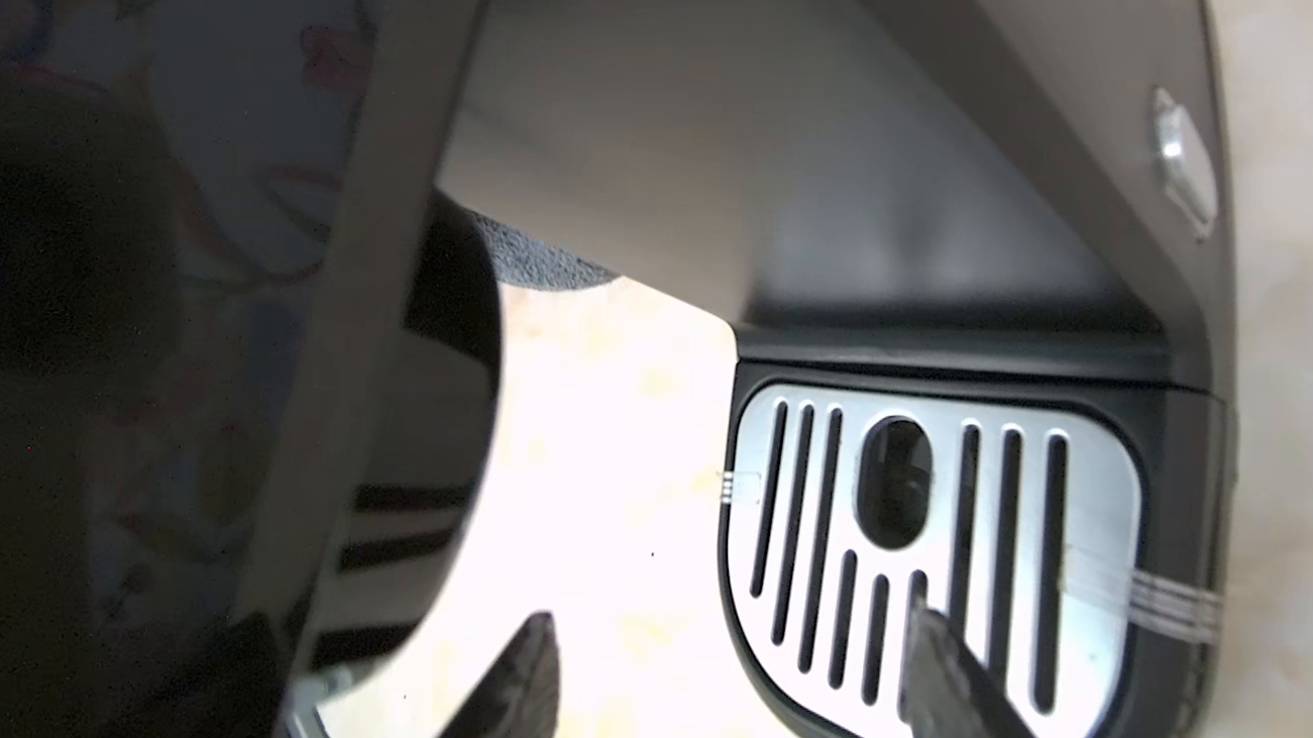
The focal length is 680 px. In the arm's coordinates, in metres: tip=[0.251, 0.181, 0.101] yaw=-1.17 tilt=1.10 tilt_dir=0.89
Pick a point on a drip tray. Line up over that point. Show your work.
Drip tray: at (1022, 532)
Spot straight below the gripper: (1002, 645)
Gap right in the picture ≈ 0.016 m
Gap up in the picture ≈ 0.020 m
Picture right, in the arm's axes = (cos(yaw), sin(yaw)) = (cos(-1.17), sin(-1.17)) = (0.390, -0.921)
Picture up, in the arm's axes = (-sin(yaw), cos(yaw)) = (0.921, 0.390)
Move = gap right · picture right + gap up · picture up = 0.016 · (0.390, -0.921) + 0.020 · (0.921, 0.390) = (0.025, -0.007) m
New position = tip + move = (0.251, 0.181) + (0.025, -0.007) = (0.276, 0.174) m
Distance to move = √(0.025² + (-0.007)²) = 0.026 m
Lined up already (within 0.02 m)? 0.026 ≥ 0.02, so no
